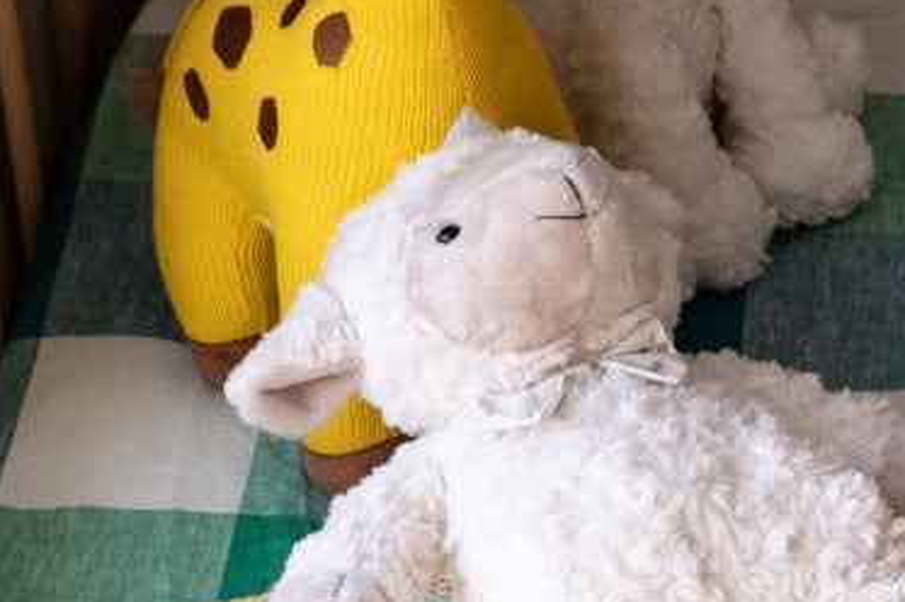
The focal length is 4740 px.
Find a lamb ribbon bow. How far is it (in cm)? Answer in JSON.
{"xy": [561, 375], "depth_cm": 169.0}
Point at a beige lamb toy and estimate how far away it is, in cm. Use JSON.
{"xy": [649, 561], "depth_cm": 165.3}
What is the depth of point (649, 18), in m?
1.886
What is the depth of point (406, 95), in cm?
175.6
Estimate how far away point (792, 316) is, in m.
1.913
